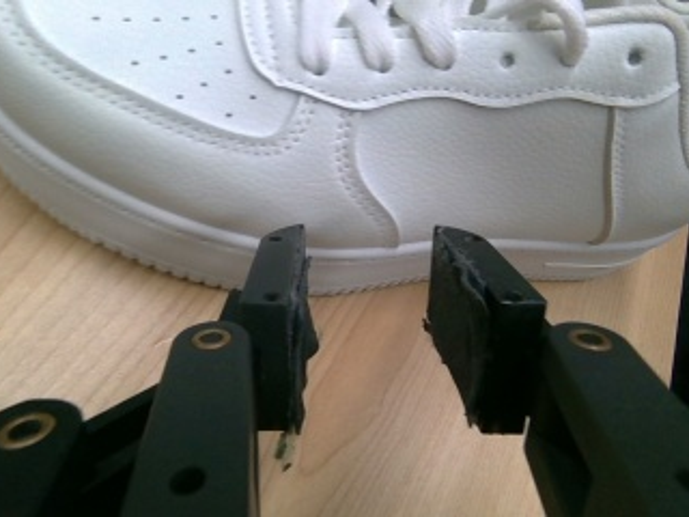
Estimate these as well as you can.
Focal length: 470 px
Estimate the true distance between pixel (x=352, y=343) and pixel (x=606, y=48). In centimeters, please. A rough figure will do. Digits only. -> 11
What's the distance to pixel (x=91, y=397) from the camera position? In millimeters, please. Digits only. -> 126
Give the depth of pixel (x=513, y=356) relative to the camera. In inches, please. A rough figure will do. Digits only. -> 3
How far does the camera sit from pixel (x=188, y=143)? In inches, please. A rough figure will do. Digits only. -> 5
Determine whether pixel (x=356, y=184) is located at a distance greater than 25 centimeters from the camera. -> No.
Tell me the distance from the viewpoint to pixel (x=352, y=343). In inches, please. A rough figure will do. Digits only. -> 6
